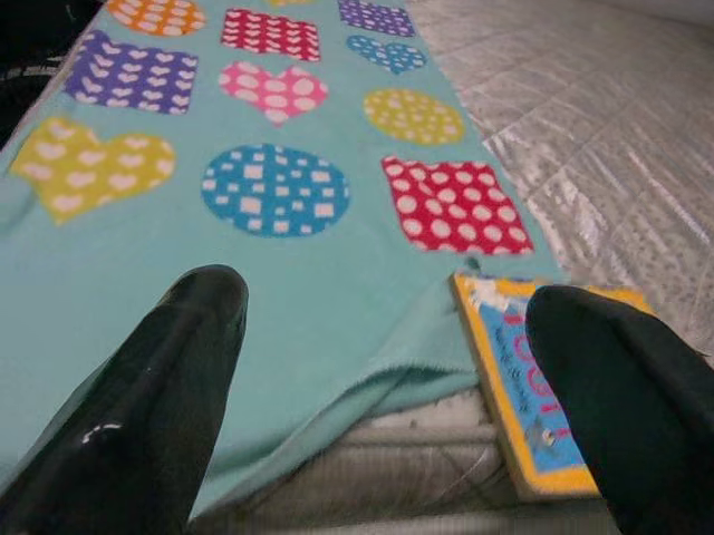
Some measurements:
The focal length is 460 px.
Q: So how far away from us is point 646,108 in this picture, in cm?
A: ~80.3 cm.
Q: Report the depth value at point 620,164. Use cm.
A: ~61.7 cm.
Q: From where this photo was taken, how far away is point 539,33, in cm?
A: ~99.1 cm.
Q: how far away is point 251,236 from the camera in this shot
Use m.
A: ~0.358 m.
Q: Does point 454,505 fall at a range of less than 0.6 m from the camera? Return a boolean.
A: True
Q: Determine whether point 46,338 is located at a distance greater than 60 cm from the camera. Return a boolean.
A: False
